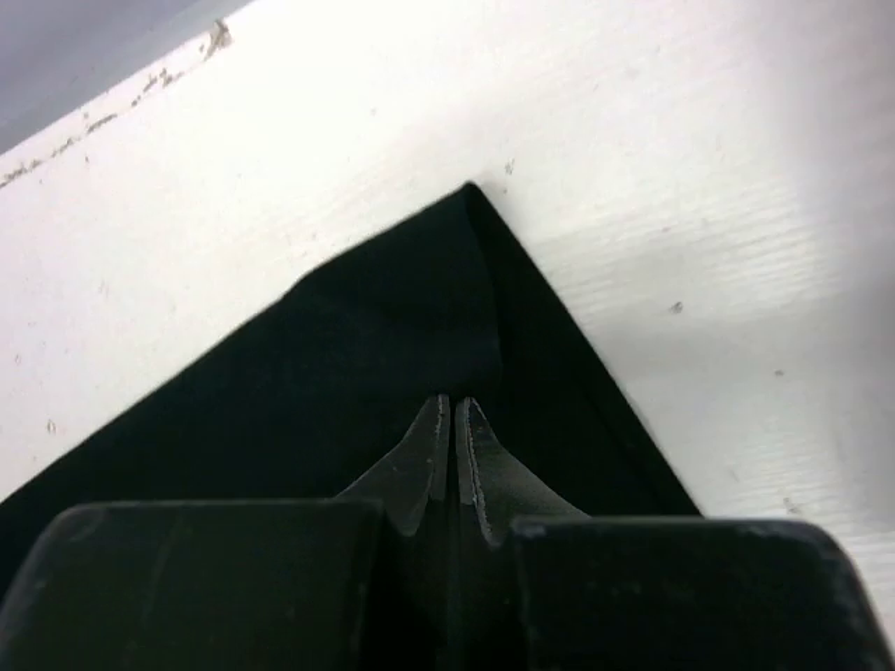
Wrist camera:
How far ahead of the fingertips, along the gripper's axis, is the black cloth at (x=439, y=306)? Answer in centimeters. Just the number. 6.9
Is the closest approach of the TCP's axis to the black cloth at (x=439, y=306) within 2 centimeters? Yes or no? no
